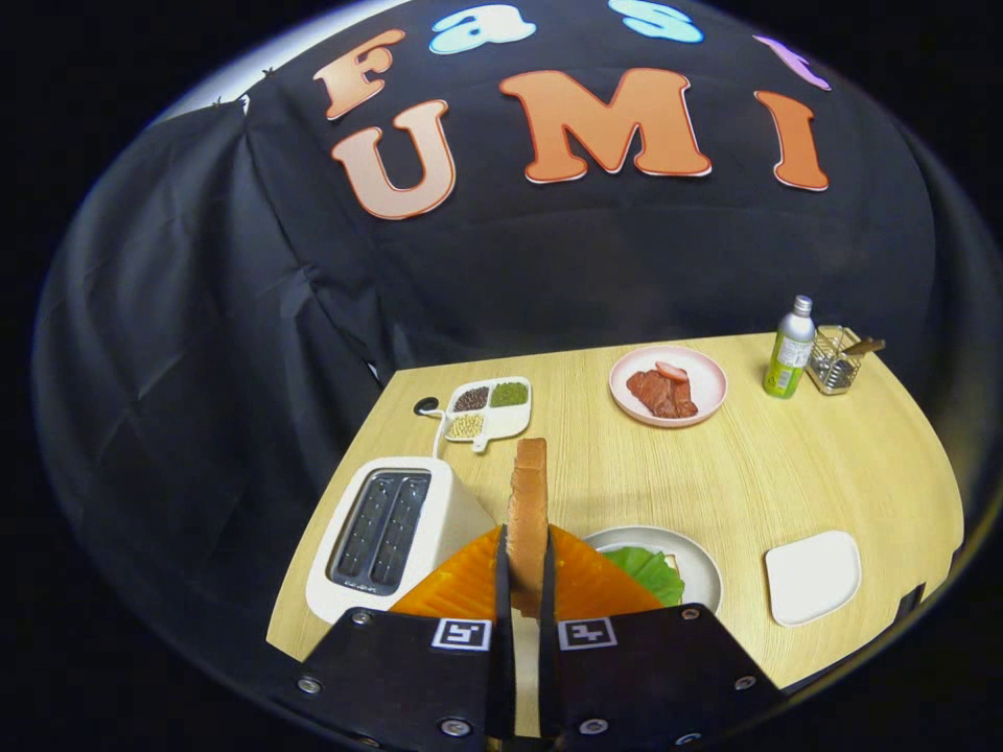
Prompt: If each half of the frame held a separate inventory, which half's inventory, left or right, would contain the greens?
Response: Right

Prompt: Seen from the camera, in which direction would pushing the toaster sideways first bring it nearer to the greens: right or left?
Response: Right

